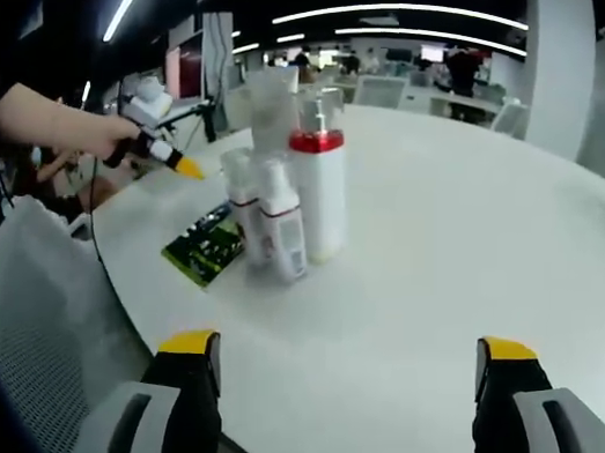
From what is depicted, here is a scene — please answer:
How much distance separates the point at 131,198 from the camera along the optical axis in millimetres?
453

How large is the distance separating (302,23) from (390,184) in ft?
16.683

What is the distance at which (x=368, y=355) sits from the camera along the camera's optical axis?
0.164 metres

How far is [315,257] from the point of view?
0.242 meters

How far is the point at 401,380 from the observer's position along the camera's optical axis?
14.2 centimetres

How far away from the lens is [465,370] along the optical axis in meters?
0.134

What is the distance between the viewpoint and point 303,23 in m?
3.594

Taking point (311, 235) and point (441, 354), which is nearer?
point (441, 354)

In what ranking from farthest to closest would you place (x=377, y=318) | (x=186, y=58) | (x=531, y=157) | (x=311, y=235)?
1. (x=186, y=58)
2. (x=531, y=157)
3. (x=311, y=235)
4. (x=377, y=318)

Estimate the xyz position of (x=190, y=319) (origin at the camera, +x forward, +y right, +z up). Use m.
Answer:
(0.206, -0.111, -0.088)

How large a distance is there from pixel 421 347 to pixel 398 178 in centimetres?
30.7

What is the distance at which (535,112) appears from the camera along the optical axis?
143.7 cm

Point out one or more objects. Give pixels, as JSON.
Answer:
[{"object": "clear tall bottle", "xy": [271, 99]}]

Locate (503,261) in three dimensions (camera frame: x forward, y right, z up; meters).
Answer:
(0.212, 0.233, -0.043)

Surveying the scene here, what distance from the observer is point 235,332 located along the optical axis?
0.194 meters

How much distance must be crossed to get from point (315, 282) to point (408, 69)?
3.980 meters

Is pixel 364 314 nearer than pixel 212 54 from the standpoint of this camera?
Yes

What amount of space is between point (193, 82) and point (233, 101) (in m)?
3.158
